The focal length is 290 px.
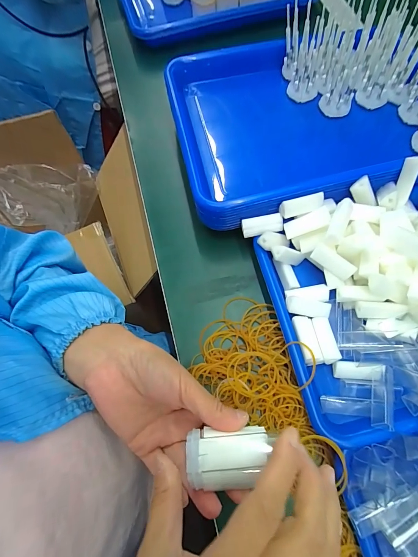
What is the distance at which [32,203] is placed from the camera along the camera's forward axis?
2.195 ft

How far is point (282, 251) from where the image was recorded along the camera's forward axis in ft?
1.021

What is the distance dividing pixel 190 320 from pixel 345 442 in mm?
197

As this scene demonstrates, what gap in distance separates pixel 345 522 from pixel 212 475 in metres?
0.152

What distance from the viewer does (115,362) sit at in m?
0.216

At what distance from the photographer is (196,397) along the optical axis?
0.207 meters

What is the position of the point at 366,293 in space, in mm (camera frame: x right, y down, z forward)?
(161, 17, 287)

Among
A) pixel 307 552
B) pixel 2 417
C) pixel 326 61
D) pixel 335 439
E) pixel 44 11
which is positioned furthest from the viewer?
pixel 44 11

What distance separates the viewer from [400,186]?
320 millimetres

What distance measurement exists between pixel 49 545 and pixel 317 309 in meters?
0.282

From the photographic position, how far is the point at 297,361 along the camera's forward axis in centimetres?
27.1

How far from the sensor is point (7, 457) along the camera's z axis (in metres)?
0.174

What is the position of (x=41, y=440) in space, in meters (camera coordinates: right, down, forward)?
(-0.109, 0.108, 0.190)

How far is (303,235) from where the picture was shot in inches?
12.74

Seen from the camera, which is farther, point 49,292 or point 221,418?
point 49,292

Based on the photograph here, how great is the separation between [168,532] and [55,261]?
27.2 centimetres

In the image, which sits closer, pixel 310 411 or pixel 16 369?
pixel 16 369

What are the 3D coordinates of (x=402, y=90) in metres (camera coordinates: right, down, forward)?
(0.247, -0.235, 0.378)

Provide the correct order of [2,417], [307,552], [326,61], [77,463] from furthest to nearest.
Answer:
[326,61], [77,463], [2,417], [307,552]

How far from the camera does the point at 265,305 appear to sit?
0.328m

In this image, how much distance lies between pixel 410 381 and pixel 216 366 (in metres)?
0.186

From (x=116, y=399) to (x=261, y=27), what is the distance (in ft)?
2.120

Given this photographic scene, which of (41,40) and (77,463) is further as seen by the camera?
(41,40)
